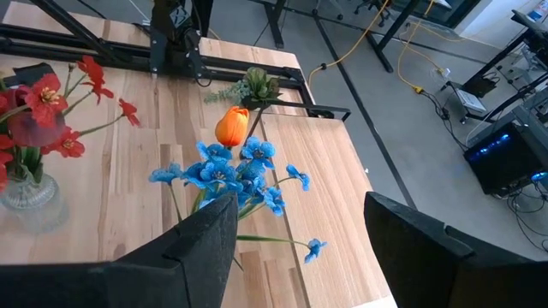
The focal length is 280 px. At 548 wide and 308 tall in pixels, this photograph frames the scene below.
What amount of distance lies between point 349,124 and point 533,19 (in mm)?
2131

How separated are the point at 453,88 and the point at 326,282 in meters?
3.587

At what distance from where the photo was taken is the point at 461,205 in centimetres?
226.0

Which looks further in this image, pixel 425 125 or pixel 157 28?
pixel 425 125

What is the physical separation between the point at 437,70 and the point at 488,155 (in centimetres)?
165.4

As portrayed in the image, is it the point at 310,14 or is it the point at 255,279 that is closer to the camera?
the point at 255,279

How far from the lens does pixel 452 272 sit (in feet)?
0.197

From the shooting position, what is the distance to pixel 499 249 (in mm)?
63

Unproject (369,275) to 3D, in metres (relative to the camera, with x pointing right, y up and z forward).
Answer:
(0.138, -0.188, 0.426)

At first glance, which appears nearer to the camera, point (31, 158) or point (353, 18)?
point (31, 158)

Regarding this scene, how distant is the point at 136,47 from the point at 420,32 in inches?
182.98

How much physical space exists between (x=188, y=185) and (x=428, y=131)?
2.760 metres

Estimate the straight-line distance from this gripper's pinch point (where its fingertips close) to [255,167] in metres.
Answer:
0.150

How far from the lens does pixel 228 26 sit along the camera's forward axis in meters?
2.489

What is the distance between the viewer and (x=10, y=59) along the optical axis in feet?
1.889

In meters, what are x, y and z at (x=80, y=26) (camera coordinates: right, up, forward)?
(-0.424, 0.269, 0.583)

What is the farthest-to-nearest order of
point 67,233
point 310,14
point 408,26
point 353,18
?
point 408,26, point 353,18, point 310,14, point 67,233

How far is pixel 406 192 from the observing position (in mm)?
2111

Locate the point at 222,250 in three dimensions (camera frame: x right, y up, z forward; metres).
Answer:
(-0.018, -0.029, 0.084)

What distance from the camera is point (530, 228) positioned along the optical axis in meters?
2.399

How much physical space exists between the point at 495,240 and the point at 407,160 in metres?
0.903

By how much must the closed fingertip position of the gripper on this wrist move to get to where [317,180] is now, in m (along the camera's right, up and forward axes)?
(0.056, -0.031, 0.386)

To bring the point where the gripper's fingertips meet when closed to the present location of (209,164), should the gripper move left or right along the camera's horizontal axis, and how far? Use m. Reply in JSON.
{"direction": "left", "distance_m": 0.072}

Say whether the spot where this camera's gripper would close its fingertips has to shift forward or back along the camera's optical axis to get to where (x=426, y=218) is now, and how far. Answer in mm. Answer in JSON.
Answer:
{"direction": "back", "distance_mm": 29}

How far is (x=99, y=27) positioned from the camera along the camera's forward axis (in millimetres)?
708

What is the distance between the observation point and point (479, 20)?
14.557ft

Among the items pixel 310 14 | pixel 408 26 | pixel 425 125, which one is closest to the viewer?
pixel 425 125
